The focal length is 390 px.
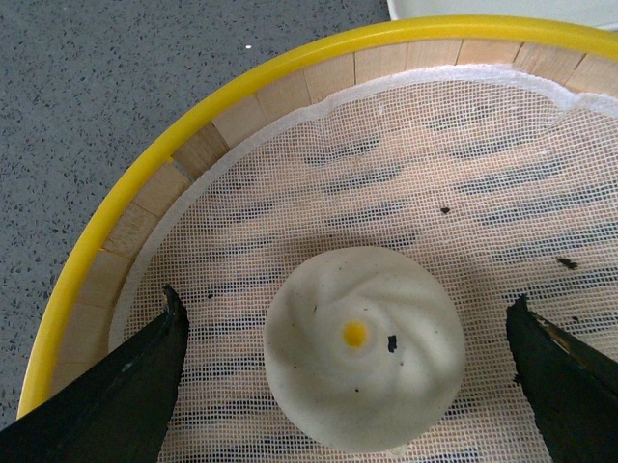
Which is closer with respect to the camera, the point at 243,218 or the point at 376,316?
the point at 376,316

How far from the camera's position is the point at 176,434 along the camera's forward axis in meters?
0.12

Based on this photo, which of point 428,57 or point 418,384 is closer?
point 418,384

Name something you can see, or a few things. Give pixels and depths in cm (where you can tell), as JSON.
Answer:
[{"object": "bun", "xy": [361, 363], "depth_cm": 9.3}, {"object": "white mesh liner", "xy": [463, 175]}]

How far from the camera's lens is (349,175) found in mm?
145

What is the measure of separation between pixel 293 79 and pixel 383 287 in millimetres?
74

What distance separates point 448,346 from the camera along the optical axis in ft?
0.32

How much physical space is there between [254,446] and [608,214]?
13.8 centimetres

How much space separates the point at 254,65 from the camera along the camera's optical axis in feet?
0.67

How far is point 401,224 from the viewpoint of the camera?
0.14 m

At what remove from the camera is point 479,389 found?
118 millimetres

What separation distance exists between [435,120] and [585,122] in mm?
48

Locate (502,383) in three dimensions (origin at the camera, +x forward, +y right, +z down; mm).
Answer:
(117, 59, 45)

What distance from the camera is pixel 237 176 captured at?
14.4 centimetres

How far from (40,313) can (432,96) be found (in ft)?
0.64

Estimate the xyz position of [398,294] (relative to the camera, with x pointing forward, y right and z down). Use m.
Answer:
(0.101, 0.023, 0.015)

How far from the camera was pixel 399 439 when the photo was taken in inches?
3.73

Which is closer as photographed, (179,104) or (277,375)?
(277,375)
